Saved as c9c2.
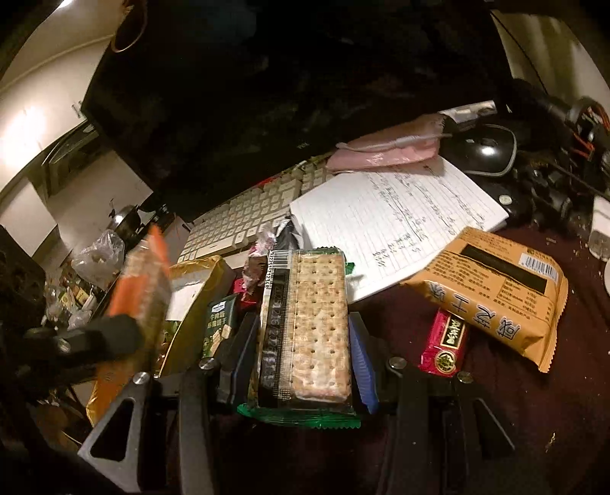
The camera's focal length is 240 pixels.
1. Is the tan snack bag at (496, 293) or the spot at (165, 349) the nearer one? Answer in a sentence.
It's the tan snack bag at (496, 293).
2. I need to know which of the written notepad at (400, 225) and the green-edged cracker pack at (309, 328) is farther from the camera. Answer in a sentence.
The written notepad is further away.
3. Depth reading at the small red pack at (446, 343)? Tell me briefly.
About 9.8 centimetres.
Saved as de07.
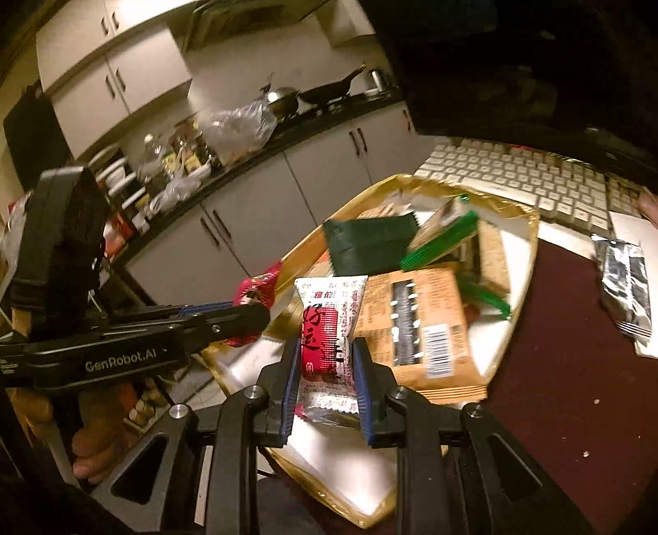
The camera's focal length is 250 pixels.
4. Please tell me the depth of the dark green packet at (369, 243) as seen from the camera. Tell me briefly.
Depth: 18.9 centimetres.
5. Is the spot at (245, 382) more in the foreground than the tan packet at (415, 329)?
No
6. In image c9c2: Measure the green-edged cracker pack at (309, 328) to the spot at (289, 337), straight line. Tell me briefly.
approx 1.0 centimetres
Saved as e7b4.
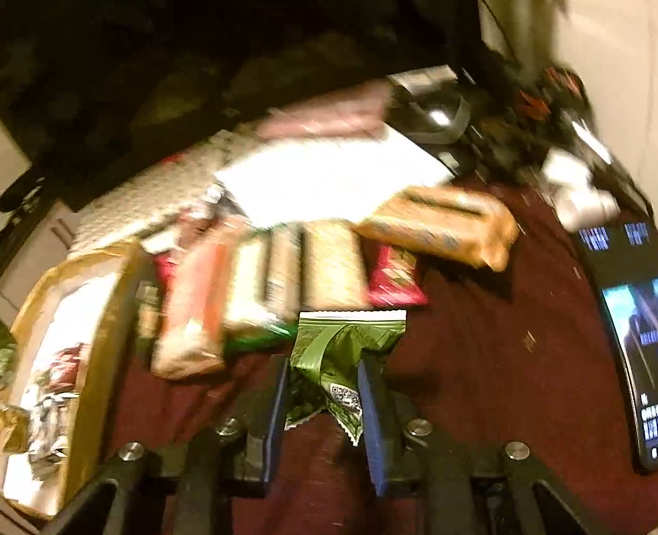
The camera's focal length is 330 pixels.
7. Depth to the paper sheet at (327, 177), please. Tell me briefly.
28.3 centimetres from the camera.
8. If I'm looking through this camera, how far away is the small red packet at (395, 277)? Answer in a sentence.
It's roughly 18.3 centimetres from the lens.
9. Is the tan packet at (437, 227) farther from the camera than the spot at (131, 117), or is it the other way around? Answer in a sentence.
The more distant is the spot at (131, 117).
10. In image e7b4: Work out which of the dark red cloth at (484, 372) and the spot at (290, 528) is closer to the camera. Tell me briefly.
The spot at (290, 528), I think.
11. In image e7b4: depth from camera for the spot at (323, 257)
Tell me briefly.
Close to 20.0 centimetres.
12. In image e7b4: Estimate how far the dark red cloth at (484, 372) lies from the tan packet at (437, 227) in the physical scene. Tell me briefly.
Looks like 8.2 centimetres.
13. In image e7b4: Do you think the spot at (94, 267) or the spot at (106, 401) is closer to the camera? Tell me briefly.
The spot at (106, 401), I think.
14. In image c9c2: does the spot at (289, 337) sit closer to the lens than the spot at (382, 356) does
No
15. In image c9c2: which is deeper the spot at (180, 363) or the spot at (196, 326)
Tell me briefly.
The spot at (196, 326).
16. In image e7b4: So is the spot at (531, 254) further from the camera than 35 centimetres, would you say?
No
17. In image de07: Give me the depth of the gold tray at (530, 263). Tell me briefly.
Close to 14.1 centimetres.
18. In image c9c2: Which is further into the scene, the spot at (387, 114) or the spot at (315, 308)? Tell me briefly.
Probably the spot at (387, 114).
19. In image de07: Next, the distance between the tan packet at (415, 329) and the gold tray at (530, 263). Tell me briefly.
Around 10.7 centimetres, point to point.
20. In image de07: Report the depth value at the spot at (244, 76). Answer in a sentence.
That's 102.2 centimetres.
